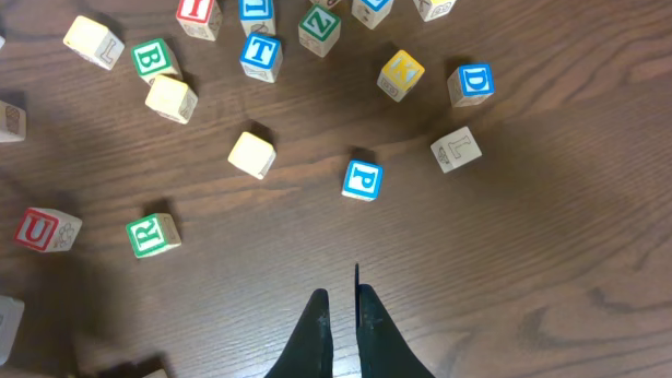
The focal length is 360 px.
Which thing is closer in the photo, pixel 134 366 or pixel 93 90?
pixel 134 366

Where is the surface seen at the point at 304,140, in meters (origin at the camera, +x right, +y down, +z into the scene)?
(-0.031, -0.048, 0.349)

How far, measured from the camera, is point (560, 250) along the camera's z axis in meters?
0.350

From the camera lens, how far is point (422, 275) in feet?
1.112

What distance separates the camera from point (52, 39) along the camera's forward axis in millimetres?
347

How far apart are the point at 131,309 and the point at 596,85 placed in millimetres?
517

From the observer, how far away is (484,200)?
352mm

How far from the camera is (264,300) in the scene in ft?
1.073

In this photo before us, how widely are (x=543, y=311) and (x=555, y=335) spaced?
25mm

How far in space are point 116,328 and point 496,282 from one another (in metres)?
0.356

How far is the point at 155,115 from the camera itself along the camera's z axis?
0.343 meters

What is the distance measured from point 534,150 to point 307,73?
0.246m

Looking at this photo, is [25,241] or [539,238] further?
[539,238]

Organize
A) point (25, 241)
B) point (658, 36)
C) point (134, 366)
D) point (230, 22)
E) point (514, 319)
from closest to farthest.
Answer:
point (25, 241) < point (134, 366) < point (514, 319) < point (230, 22) < point (658, 36)

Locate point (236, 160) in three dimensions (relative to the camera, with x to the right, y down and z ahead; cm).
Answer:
(-8.8, -2.6, 31.3)

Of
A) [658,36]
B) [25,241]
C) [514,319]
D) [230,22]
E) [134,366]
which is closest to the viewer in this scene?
[25,241]

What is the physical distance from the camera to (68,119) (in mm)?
338

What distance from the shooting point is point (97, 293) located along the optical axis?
0.319 metres

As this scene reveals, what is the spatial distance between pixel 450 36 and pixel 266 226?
0.275m

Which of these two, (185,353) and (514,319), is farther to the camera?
(514,319)

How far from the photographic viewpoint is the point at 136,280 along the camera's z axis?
322 mm

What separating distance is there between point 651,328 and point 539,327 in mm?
114

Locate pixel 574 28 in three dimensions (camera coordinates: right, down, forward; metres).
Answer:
(0.261, -0.176, 0.386)
